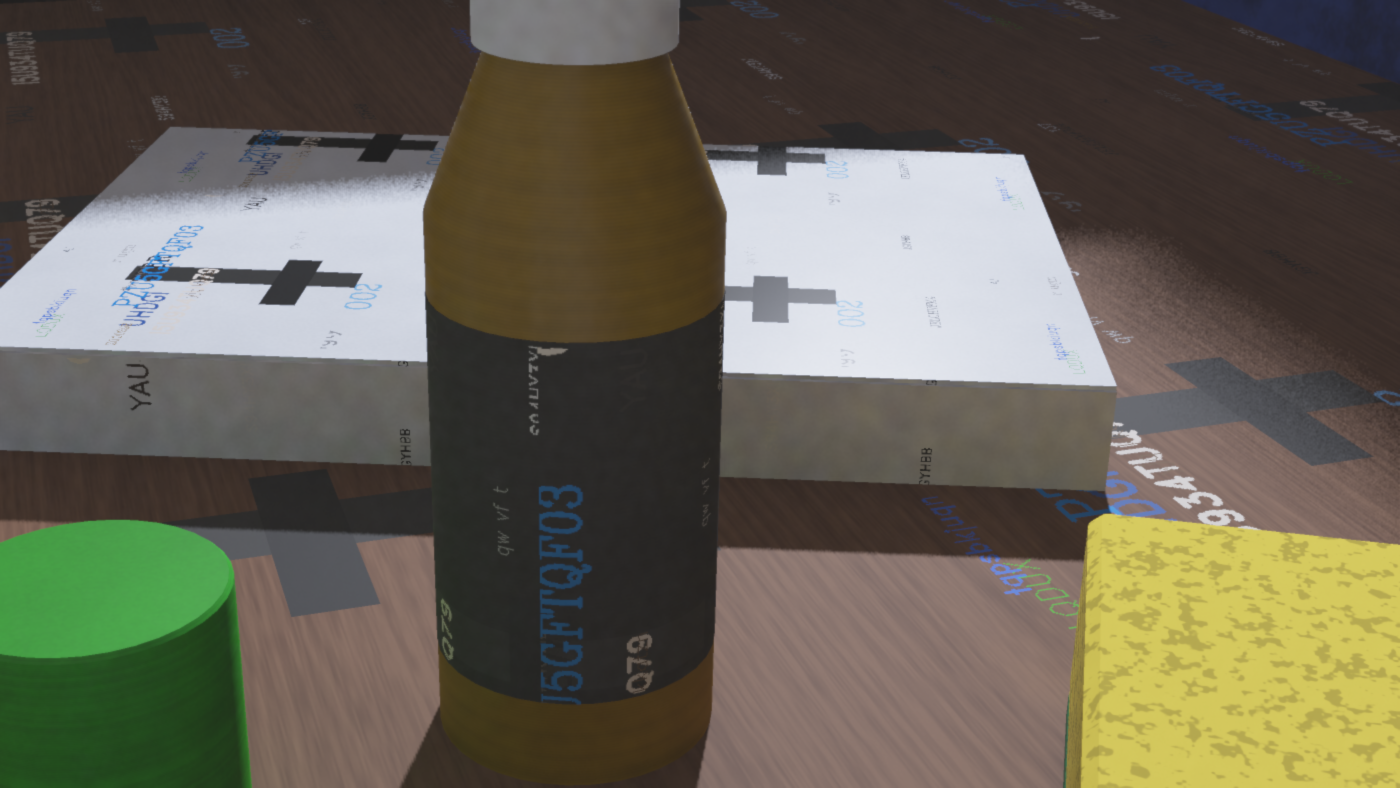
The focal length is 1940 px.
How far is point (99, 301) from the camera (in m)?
0.428
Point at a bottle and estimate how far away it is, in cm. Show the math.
Pixel: (575, 396)
Edges: (428, 392), (721, 392)
Apparent size = 721 − 428 = 293 px
True size ≈ 4.4 cm
Distance from the camera = focal length × true size ÷ apparent size = 1940 × 4.4 ÷ 293 = 29.1 cm
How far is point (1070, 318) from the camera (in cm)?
43.2
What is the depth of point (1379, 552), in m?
0.300
